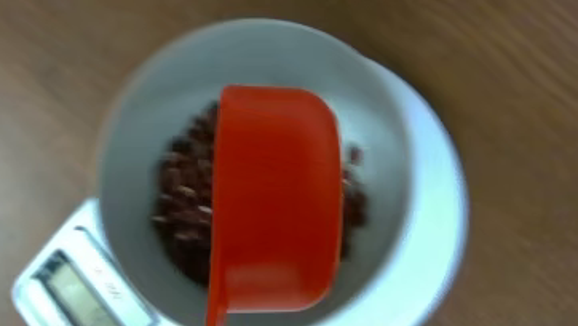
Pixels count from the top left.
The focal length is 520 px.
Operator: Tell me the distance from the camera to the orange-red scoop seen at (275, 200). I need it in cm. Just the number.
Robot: 9.4
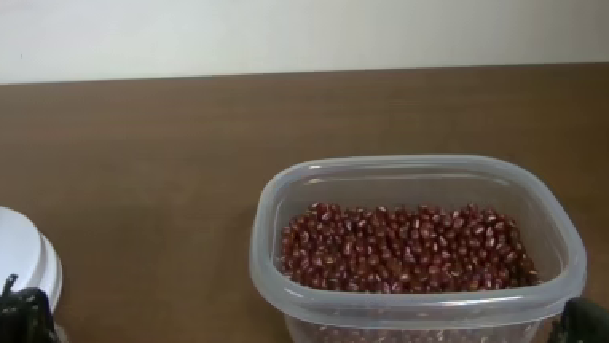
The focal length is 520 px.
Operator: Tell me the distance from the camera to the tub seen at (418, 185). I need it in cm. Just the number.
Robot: 31.9
